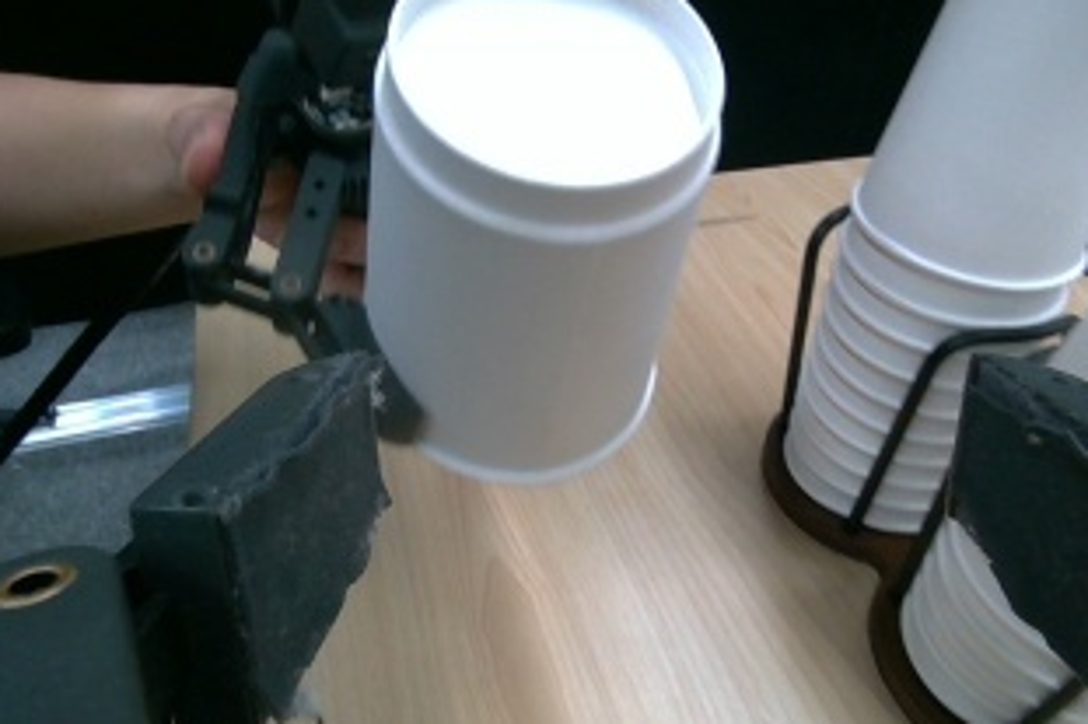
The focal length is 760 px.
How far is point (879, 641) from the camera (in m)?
0.304
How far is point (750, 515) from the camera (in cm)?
36.0
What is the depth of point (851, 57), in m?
1.360
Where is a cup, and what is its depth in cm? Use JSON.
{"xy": [537, 232], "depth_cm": 13.5}
